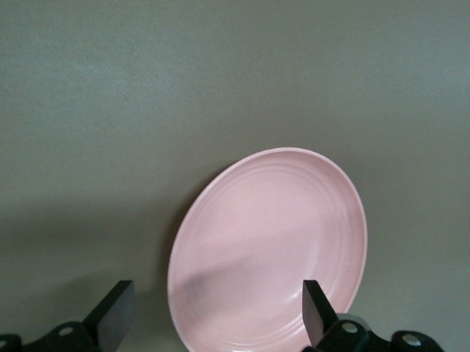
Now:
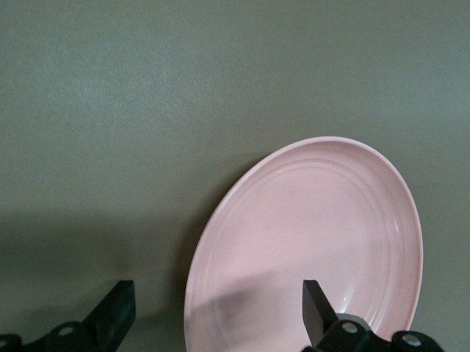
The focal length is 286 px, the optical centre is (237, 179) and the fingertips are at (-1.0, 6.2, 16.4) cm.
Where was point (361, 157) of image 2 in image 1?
[314, 161]
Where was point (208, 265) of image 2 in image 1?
[186, 252]
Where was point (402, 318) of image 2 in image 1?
[351, 285]
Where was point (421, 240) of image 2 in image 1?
[364, 224]
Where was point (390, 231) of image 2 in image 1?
[340, 217]
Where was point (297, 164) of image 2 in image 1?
[259, 169]
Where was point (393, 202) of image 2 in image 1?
[341, 195]
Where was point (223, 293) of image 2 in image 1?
[200, 273]
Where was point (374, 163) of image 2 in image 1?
[323, 165]
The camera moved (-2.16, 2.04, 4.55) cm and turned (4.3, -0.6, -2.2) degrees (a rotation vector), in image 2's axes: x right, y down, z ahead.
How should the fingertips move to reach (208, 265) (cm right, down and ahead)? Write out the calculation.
In image 1: (186, 252)
Lens distortion: small
Without the rotation = (186, 252) rotated by (-4.3, 0.6, 2.2) degrees = (185, 273)
Parallax in x = 185 - 208 = -23 px
Pixels from centre = 185 - 237 = -52 px
Depth = (focal length · move right - pixels from centre · move ahead) / parallax = (286 · (-2.16) - (-52) · 4.55) / (-23) = (-617.76 - (-236.6)) / (-23) = -381.16 / (-23) = 16.6 cm
Right of the camera = (x - centre x) · depth / focal length = (208 - 237) · 16.6 / 286 = -1.7 cm
Down from the camera = (y - centre y) · depth / focal length = (265 - 179) · 16.6 / 286 = 5.0 cm
From the fingertips = (right, down, depth) - fingertips = (-1.7, 5.0, 16.6) - (-1.0, 6.2, 16.4) = (-0.7, -1.2, 0.2) cm
Is that point where the fingertips would close? maybe
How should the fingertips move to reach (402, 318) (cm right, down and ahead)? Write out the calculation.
In image 1: (351, 285)
Lens distortion: small
Without the rotation = (351, 285) rotated by (-4.3, 0.6, 2.2) degrees = (353, 315)
Parallax in x = 353 - 402 = -49 px
Pixels from centre = 353 - 237 = 116 px
Depth = (focal length · move right - pixels from centre · move ahead) / parallax = (286 · (-2.16) - 116 · 4.55) / (-49) = (-617.76 - 527.8) / (-49) = -1145.56 / (-49) = 23.4 cm
Right of the camera ≈ 13.6 cm
Down from the camera ≈ 11.6 cm
From the fingertips = (right, down, depth) - fingertips = (13.6, 11.6, 23.4) - (-1.0, 6.2, 16.4) = (14.6, 5.4, 7.0) cm
Is that point where the fingertips would close? no
